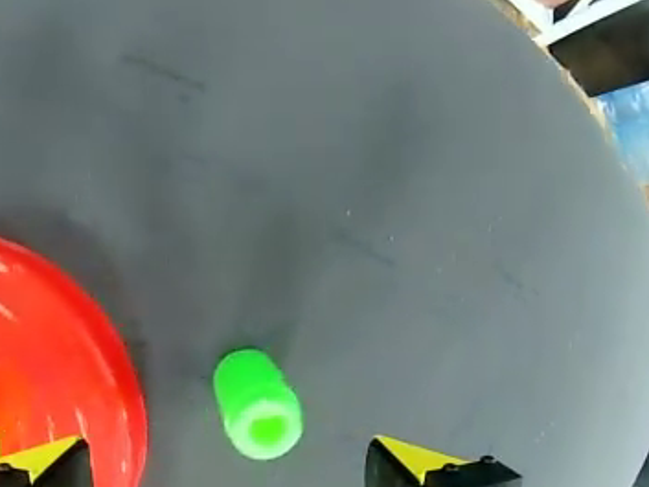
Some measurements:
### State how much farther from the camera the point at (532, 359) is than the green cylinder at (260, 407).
approximately 108 millimeters

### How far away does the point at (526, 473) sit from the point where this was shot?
approximately 218 millimeters

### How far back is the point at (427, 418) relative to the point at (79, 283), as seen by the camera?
approximately 51 millimeters

